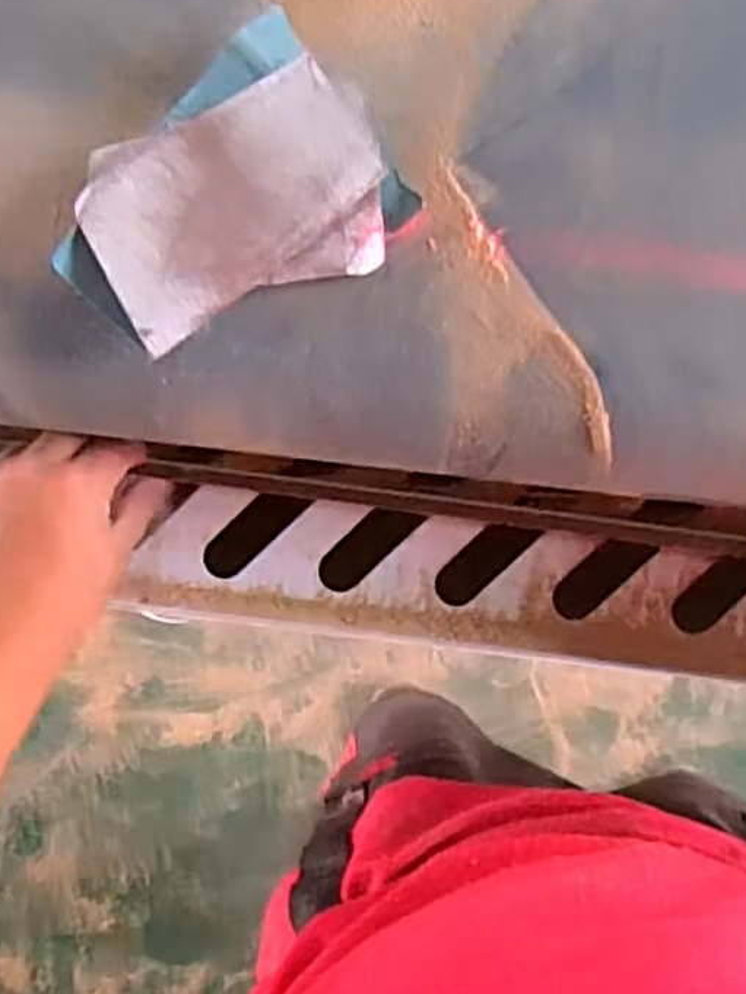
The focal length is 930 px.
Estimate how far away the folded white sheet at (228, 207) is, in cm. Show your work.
Opposite edges: (102, 274), (377, 145)
Physical size ≈ 11.8 cm
Size in the image = √((377 - 102)² + (274 - 145)²) = 304 px
Distance from the camera = focal length · physical size / size in the image = 930 · 11.8 / 304 = 36.1 cm
